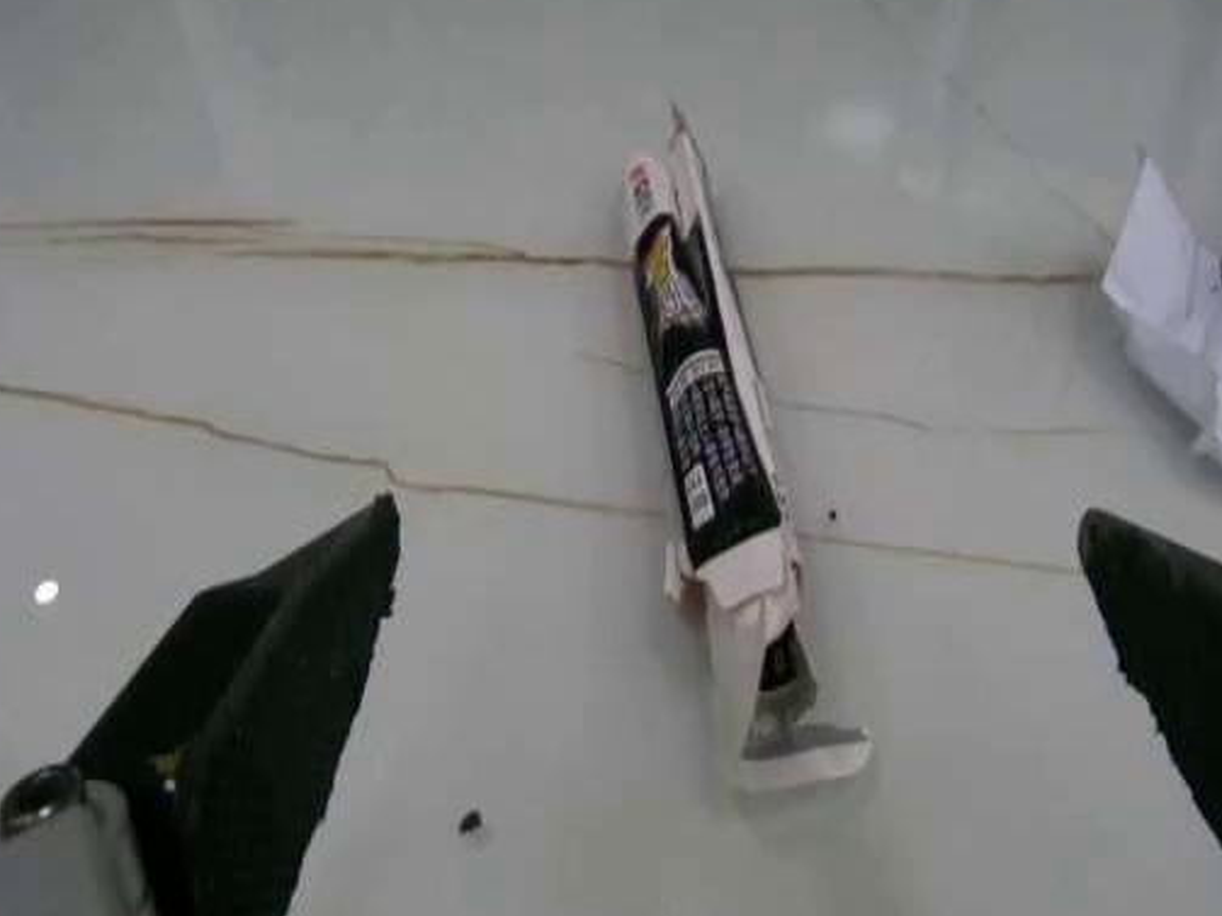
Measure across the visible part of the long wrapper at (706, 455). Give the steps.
Physical size ≈ 18.6 cm
Endpoints: (624, 171), (801, 783)
Apparent size = √((801 - 624)² + (783 - 171)²) = 637 px
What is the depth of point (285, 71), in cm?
42.0
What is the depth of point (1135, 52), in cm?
36.3
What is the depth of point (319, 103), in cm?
39.4
